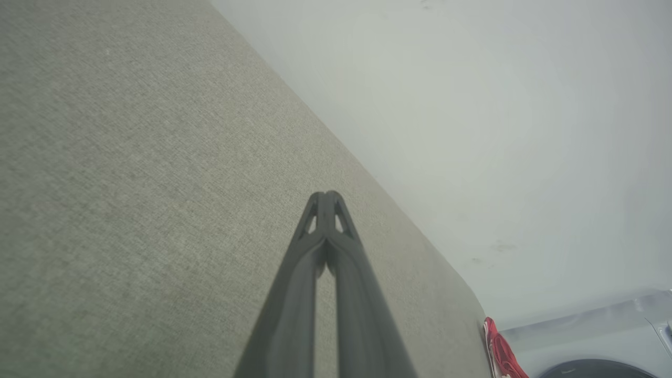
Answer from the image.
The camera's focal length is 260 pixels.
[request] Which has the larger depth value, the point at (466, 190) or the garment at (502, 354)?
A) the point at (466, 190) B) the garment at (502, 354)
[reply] A
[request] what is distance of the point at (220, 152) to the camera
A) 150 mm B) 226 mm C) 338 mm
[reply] B
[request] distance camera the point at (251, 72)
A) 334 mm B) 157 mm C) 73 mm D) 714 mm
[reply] A
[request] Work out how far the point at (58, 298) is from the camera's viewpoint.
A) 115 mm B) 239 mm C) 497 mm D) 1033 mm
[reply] A
